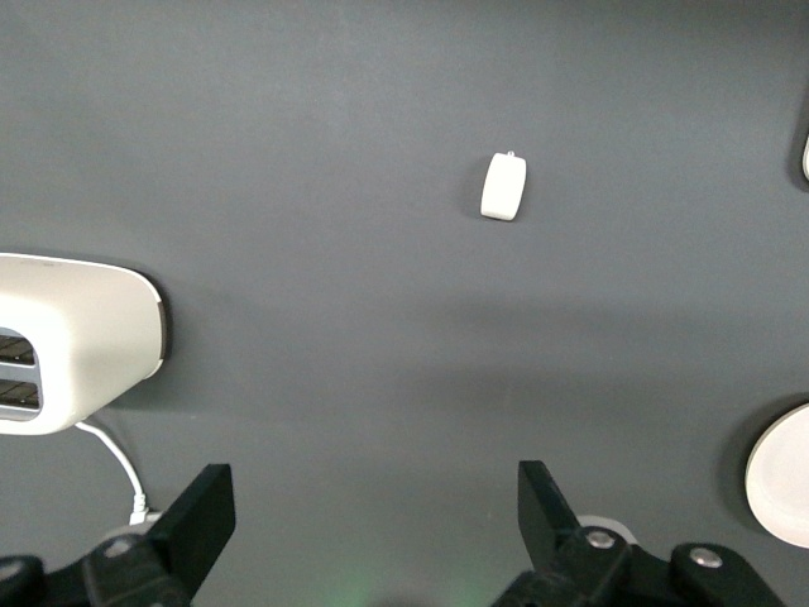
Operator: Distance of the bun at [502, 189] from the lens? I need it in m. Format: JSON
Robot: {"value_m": 0.484}
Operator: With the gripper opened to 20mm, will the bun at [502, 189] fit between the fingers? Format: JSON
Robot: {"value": false}
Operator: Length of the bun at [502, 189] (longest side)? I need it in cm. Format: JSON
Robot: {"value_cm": 7.0}
